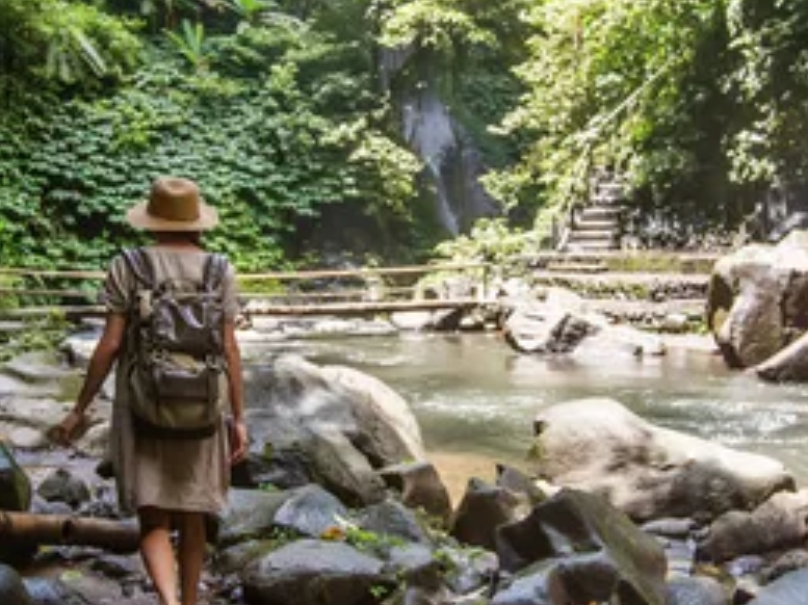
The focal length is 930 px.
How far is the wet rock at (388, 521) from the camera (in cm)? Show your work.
Opposite edges: (357, 515), (427, 531)
Actual size ≈ 35.4 cm
Size in the image = √((427 − 357)² + (531 − 515)²) = 72 px
Distance = focal length × actual size ÷ size in the image = 930 × 35.4 ÷ 72 = 457.2 cm
